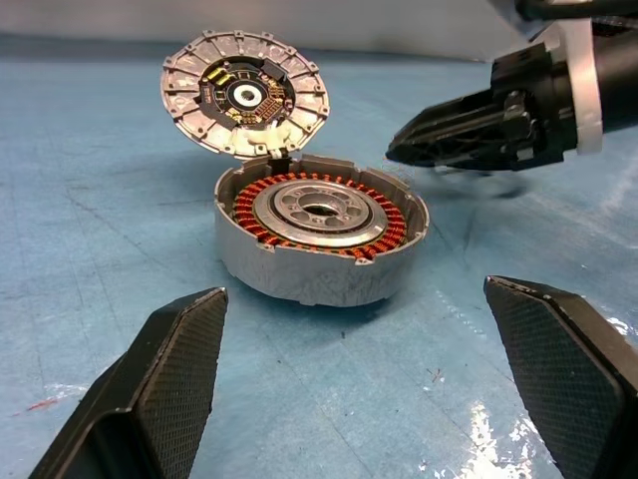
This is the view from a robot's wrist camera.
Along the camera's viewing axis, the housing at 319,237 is 162 mm out.
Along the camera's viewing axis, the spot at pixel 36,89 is 312 mm out.
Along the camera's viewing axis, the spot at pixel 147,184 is 227 mm out.
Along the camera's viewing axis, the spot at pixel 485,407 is 140 mm out.
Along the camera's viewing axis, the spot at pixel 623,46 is 172 mm out.
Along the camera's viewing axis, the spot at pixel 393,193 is 199 mm out.
